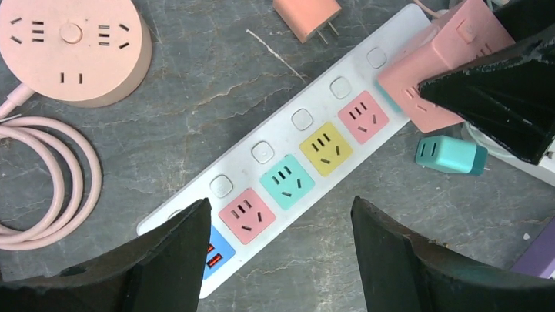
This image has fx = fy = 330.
[request] Rotate this image 180 degrees: would the round pink socket hub then appear higher than the small teal plug cube located at (449, 156)?
1) yes 2) no
[reply] 2
[request] If the gripper slid straight sideways into the round pink socket hub, which side of the round pink socket hub, as the camera sees it, would take the hit, left or right?
1) right 2) left
[reply] 1
[request] Suppose a light puff of air blows the small teal plug cube located at (449, 156) slightly toward the camera's right. Do the small teal plug cube located at (449, 156) and the round pink socket hub end up closer together or further apart?
1) further apart 2) closer together
[reply] 1
